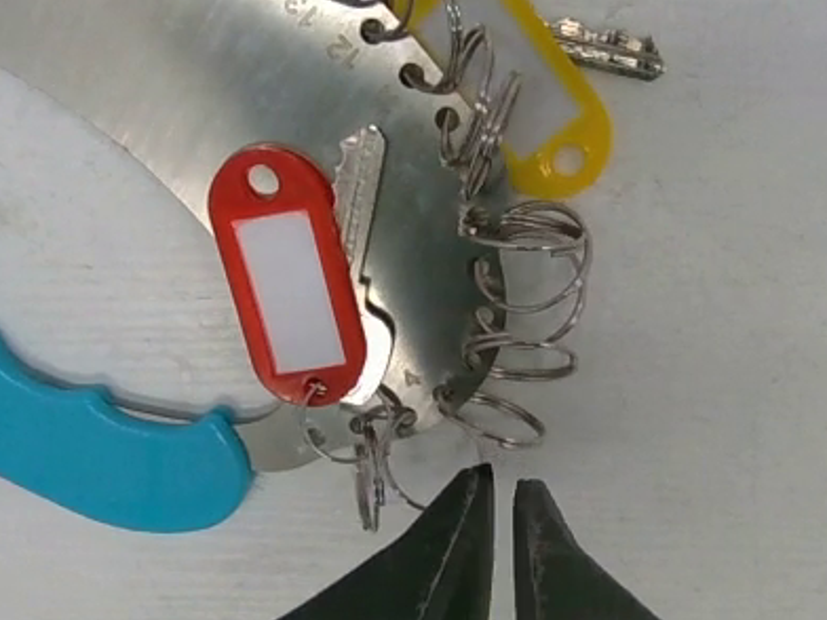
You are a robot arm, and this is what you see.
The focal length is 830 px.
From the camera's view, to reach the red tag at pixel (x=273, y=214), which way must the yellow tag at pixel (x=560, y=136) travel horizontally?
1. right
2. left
2
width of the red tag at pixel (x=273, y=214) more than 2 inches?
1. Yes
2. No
2
